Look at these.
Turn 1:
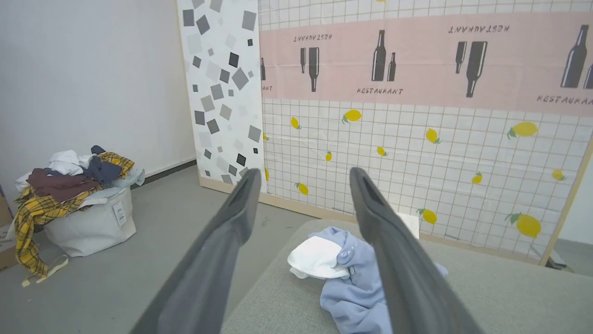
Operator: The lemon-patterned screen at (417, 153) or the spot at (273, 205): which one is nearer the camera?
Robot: The lemon-patterned screen at (417, 153)
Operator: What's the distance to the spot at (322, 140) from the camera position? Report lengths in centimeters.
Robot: 105.6 centimeters
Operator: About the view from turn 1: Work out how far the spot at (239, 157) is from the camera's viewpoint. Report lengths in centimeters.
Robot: 131.2 centimeters
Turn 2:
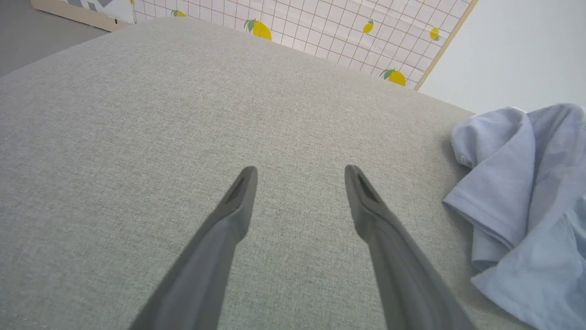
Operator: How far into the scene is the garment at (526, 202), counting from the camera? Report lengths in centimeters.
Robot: 18.7 centimeters
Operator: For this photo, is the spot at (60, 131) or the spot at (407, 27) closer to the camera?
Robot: The spot at (60, 131)
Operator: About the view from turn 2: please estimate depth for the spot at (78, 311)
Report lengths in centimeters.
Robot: 11.6 centimeters
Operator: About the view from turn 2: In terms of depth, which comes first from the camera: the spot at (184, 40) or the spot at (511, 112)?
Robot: The spot at (511, 112)
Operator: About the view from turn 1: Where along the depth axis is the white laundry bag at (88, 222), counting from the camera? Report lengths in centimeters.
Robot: 92.1 centimeters
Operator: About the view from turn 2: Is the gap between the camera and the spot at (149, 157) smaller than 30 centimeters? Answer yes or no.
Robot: Yes
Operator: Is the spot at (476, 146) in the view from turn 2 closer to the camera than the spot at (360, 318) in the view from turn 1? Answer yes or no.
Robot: Yes
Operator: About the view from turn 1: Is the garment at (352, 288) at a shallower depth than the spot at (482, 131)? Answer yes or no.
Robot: Yes
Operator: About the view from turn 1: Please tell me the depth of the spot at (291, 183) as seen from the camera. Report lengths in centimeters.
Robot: 121.2 centimeters
